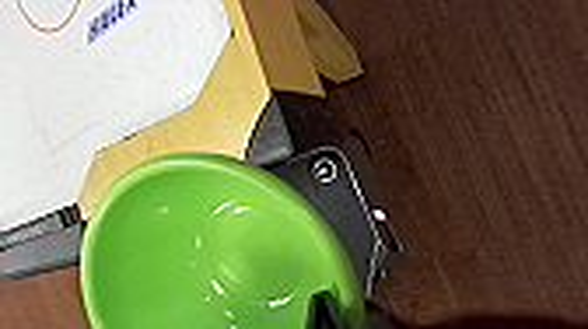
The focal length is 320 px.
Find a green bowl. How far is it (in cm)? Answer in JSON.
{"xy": [211, 250], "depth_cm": 16.7}
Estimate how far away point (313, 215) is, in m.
0.15
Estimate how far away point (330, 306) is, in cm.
11.7
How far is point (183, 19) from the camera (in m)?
0.27
